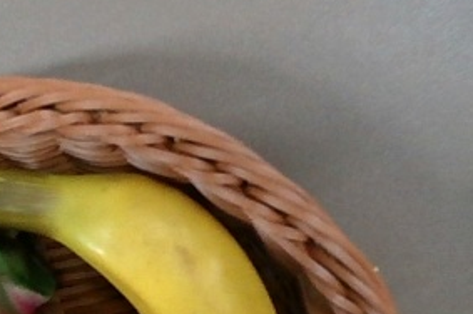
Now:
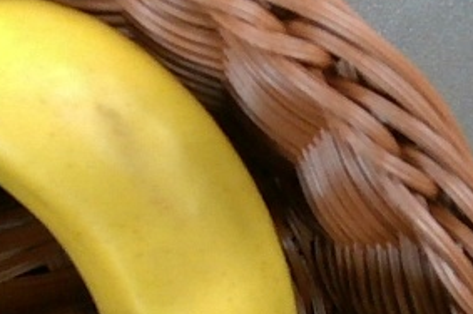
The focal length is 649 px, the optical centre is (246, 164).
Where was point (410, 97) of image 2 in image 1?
[352, 265]
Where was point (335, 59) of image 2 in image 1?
[311, 240]
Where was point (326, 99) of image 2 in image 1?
[304, 261]
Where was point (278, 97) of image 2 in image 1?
[279, 253]
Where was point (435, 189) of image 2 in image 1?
out of view
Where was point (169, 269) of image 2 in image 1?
out of view
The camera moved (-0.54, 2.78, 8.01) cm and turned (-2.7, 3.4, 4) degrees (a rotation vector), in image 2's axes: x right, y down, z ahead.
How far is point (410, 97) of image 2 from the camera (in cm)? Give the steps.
In image 1: (352, 265)
Lens distortion: small
Corrected for the turn = (352, 265) rotated by (2.7, -3.4, -4) degrees = (318, 227)
Disparity in y = 227 - 97 = 130 px
Pixels from centre = 227 - 164 = 63 px
Depth = (focal length * move down - pixels from centre * move ahead) / disparity = (649 * 2.78 - 63 * 8.01) / 130 = (1804.22 - 504.63) / 130 = 1299.59 / 130 = 10.0 cm
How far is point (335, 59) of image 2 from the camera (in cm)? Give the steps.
In image 1: (311, 240)
Lens distortion: small
Corrected for the turn = (311, 240) rotated by (2.7, -3.4, -4) degrees = (276, 206)
Disparity in y = 206 - 59 = 147 px
Pixels from centre = 206 - 164 = 42 px
Depth = (focal length * move down - pixels from centre * move ahead) / disparity = (649 * 2.78 - 42 * 8.01) / 147 = (1804.22 - 336.42) / 147 = 1467.8 / 147 = 10.0 cm
